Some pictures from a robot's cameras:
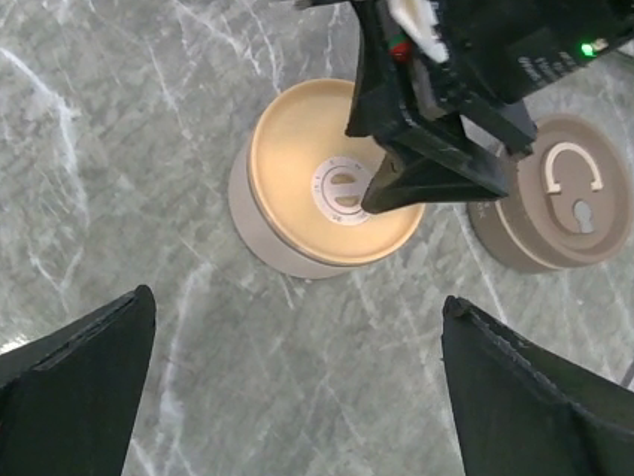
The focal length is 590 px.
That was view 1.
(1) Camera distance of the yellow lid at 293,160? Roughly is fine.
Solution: 0.34 m
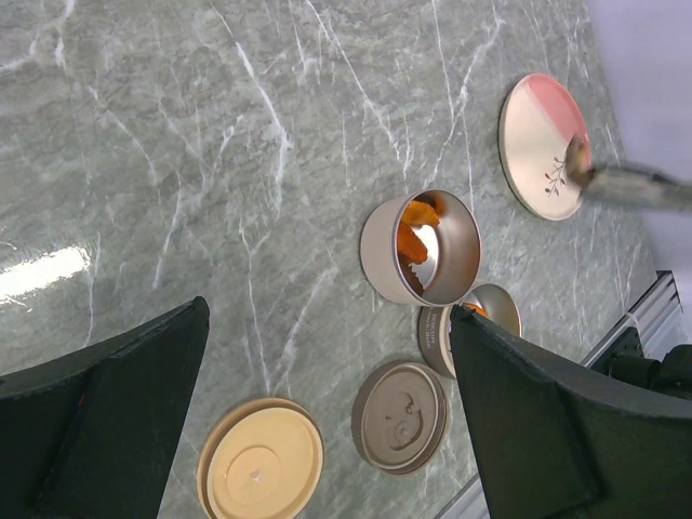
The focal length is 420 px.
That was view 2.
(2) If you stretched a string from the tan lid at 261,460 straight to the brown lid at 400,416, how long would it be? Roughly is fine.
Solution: 0.16 m
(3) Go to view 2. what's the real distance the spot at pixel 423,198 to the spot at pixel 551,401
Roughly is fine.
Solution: 0.37 m
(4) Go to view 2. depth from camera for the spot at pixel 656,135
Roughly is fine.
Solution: 0.74 m
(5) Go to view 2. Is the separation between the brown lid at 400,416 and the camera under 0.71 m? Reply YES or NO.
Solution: YES
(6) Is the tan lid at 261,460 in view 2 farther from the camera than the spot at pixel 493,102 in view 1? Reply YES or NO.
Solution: YES
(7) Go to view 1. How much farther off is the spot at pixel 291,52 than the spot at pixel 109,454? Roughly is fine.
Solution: 0.32 m
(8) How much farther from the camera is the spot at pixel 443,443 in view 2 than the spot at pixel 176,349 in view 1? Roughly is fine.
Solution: 0.13 m
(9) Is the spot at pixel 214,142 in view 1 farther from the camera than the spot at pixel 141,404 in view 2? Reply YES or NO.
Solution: YES
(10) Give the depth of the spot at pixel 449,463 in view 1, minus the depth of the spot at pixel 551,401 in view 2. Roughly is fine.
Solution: 0.34 m
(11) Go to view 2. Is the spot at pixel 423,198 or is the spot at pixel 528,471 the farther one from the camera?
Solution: The spot at pixel 423,198
